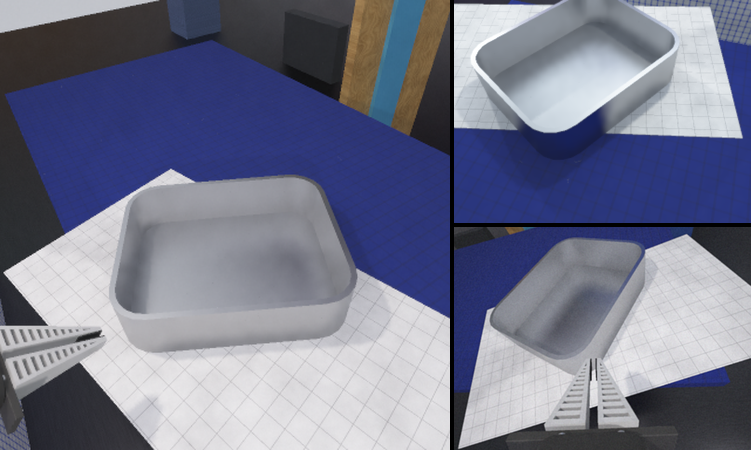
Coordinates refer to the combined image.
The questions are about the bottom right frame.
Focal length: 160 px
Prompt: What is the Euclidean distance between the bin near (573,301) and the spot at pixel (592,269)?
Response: 12.3cm

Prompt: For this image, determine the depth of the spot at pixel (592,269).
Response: 45.5cm

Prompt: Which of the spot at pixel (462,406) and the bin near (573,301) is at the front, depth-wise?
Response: the bin near (573,301)

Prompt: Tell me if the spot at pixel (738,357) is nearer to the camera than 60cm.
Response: yes

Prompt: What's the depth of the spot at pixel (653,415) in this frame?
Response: 78.8cm

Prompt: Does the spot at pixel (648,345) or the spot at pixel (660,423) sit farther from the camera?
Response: the spot at pixel (660,423)

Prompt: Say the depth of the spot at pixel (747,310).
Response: 29.7cm

